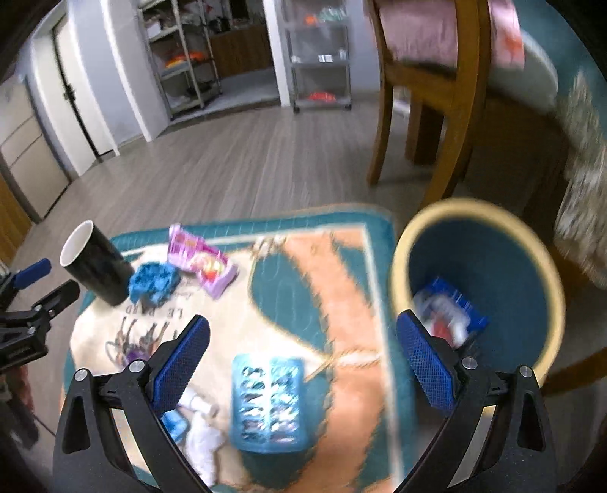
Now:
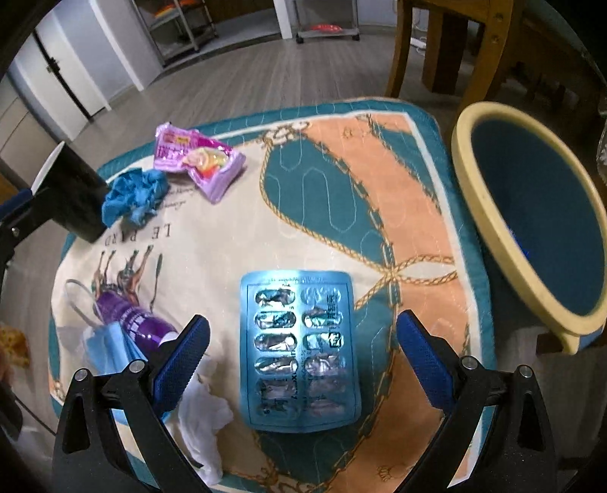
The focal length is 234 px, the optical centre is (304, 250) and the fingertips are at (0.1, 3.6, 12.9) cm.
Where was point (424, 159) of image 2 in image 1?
[368, 273]
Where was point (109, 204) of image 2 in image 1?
[135, 288]
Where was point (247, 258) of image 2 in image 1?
[237, 343]
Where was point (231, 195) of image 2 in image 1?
[227, 295]
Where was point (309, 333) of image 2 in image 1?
[274, 395]
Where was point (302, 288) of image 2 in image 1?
[272, 367]
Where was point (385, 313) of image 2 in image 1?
[324, 385]
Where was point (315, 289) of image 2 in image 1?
[280, 368]
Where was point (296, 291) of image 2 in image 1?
[267, 369]
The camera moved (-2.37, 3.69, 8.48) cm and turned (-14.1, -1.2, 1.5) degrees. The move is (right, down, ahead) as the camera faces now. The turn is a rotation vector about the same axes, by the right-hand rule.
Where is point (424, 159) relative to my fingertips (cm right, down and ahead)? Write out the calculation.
Match in image 1: (368, 273)
Lens distortion: too large to triangulate
Estimated depth ≈ 16.9 cm
Right of the camera ≈ 10.2 cm
Down from the camera ≈ -7.8 cm
Offset = (right, down, depth) - fingertips = (10.2, -7.8, 16.9) - (0.1, 3.6, 12.9) = (10.1, -11.4, 4.0) cm
Would the fingertips close on that exact spot? no
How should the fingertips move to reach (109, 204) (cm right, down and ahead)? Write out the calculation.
Match in image 1: (135, 288)
Lens distortion: too large to triangulate
Estimated depth ≈ 15.7 cm
Right of the camera ≈ -18.1 cm
Down from the camera ≈ -4.3 cm
Offset = (right, down, depth) - fingertips = (-18.1, -4.3, 15.7) - (0.1, 3.6, 12.9) = (-18.2, -7.9, 2.8) cm
Would the fingertips close on that exact spot? no
